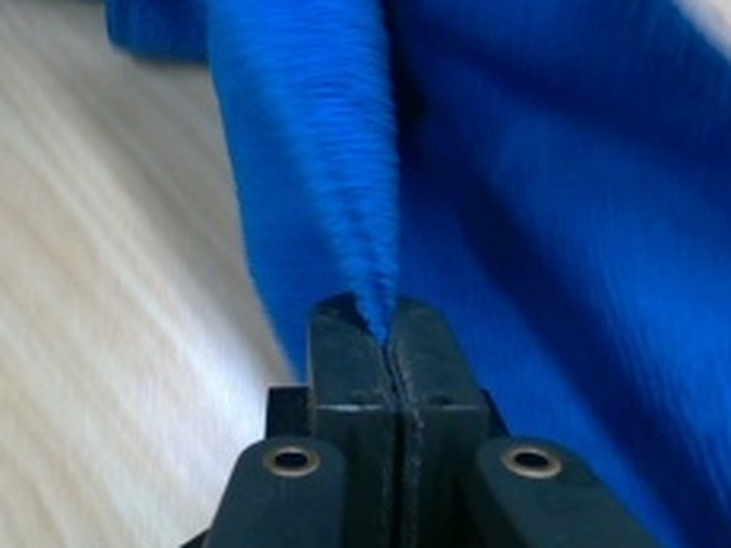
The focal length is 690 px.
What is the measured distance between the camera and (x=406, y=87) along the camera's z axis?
0.163 metres

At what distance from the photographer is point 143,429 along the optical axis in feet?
0.407

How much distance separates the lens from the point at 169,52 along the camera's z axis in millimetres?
184

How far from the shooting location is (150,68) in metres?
0.185

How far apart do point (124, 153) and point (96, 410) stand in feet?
0.224

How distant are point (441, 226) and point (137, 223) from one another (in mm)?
68

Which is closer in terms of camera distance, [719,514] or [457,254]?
[719,514]

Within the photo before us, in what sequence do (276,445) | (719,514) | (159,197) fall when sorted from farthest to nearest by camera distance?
(159,197), (719,514), (276,445)

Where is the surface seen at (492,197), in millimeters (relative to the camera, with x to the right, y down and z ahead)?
(26, -16, 147)

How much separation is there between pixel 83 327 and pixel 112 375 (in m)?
0.013

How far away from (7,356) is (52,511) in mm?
35

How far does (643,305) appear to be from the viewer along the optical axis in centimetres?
12.2

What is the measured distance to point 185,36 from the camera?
182 mm

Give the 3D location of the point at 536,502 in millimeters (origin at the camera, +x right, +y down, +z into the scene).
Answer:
(16, 21, 64)

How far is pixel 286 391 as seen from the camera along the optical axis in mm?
90

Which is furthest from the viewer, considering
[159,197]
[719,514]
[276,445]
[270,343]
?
[159,197]

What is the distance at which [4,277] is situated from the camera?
14.2 cm

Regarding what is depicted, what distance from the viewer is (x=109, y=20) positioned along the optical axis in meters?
0.181

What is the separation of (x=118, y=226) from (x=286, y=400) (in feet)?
0.273

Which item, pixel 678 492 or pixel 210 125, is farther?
pixel 210 125

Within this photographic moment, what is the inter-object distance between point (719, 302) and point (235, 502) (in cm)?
9.7

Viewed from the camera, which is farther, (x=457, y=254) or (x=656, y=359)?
(x=457, y=254)

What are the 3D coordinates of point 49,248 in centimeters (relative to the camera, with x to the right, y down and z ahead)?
(-7.0, -0.6, 14.7)
